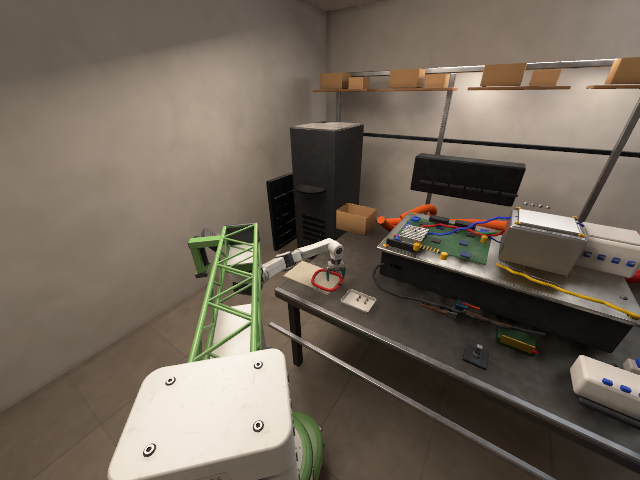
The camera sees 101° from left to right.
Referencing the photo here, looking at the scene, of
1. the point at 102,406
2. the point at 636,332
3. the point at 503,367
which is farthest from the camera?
the point at 102,406

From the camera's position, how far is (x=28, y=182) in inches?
63.51

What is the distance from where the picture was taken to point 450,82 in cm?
263.4

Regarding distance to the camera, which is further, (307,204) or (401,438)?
(307,204)

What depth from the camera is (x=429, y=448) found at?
1579 mm

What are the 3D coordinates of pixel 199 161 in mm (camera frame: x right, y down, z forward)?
(-1134, -738, 2497)

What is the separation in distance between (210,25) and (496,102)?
290.5cm

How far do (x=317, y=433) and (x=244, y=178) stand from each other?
248.8 centimetres

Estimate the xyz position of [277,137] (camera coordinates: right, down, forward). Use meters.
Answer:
(-0.522, -1.260, 3.262)

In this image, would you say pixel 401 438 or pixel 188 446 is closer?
pixel 188 446

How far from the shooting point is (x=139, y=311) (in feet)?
7.855

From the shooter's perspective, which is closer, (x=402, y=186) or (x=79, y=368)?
(x=79, y=368)

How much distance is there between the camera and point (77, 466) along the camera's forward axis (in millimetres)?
1523

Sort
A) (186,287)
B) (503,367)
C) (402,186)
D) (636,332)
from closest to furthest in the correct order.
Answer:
(503,367)
(636,332)
(186,287)
(402,186)

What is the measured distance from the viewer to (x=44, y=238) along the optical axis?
173.9 cm

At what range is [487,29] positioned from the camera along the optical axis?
2.651m

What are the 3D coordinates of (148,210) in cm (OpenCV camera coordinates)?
(-144.2, -24.8, 223.2)

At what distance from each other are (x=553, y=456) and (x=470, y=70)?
3.032 m

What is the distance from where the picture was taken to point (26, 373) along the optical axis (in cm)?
184.4

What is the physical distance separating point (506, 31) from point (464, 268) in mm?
2654

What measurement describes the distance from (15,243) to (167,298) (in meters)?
1.170

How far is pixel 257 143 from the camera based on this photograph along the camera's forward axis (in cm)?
302.4

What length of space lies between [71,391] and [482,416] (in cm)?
285.2
